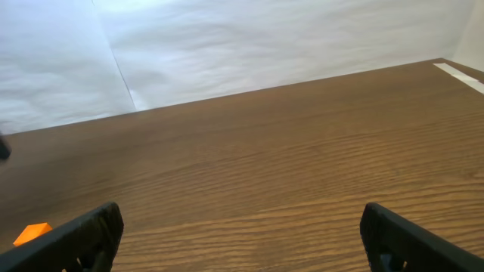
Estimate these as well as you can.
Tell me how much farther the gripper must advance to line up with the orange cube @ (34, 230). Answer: Roughly 139 millimeters.
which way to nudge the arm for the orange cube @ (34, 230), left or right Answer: Left, I think.
